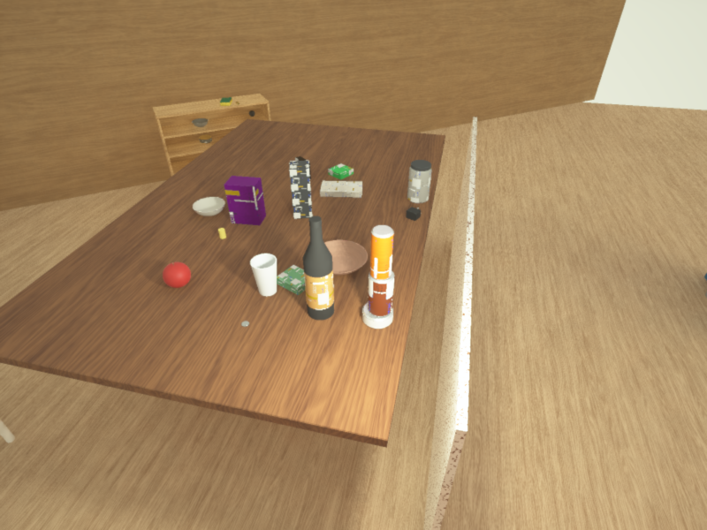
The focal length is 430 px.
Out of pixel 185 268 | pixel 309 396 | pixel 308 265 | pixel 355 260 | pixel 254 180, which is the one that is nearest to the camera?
pixel 309 396

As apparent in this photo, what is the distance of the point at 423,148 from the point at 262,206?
3.171 ft

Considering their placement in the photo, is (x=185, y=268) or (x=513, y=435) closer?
(x=185, y=268)

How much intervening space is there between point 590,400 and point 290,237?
141.1 cm

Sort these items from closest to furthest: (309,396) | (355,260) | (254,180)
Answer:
(309,396) < (355,260) < (254,180)

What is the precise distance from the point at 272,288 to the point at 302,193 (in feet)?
1.478

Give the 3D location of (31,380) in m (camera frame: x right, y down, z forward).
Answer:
(-1.408, 0.504, 1.898)

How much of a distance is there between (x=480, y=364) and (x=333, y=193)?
3.318 ft

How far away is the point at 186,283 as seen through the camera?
129.8cm

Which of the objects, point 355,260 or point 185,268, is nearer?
point 185,268

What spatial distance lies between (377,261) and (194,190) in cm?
109.7

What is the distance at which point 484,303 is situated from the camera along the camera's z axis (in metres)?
2.296

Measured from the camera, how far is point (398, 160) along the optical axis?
2063mm

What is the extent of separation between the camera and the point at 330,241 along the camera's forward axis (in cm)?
144.4

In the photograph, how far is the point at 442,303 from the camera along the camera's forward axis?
2297 millimetres

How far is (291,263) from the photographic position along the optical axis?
1.406m

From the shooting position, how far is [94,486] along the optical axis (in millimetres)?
1530

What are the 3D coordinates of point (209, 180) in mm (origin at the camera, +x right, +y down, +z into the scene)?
(-629, -367, 1891)

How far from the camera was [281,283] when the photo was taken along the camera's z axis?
130.4 centimetres

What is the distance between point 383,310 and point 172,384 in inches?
21.43

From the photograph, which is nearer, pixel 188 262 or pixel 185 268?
pixel 185 268

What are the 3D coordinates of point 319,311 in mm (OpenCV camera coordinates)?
(-92, 126, 1177)

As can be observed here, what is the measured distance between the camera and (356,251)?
142.7 centimetres
